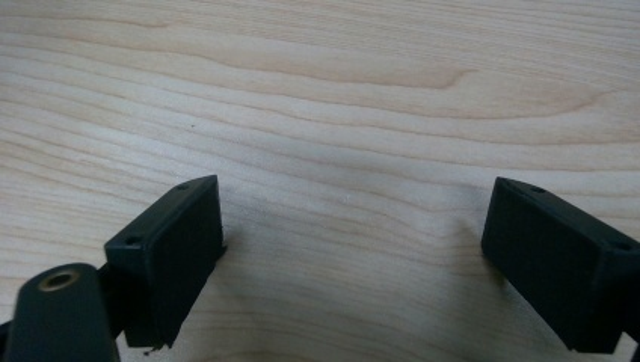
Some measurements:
How much extra depth does point (328,46) have over point (350,279) (centimetres)?
Answer:
4.5
How much extra depth does point (305,83) have over point (467,187) (centimetres)?
Answer:
2.2
How much extra depth does point (135,131) have over point (530,195) (centimetres)?
Answer:
4.6
Camera distance of point (458,315) (centimetres)?
Answer:
9.1
If you measured straight from point (328,46) to point (467,187) with a ruler, what would you get (centimetres)?
Answer:
8.2
If you measured straight from point (530,195) to point (305,83) with a ruler, what would you get (centimetres)?
Answer:
8.9
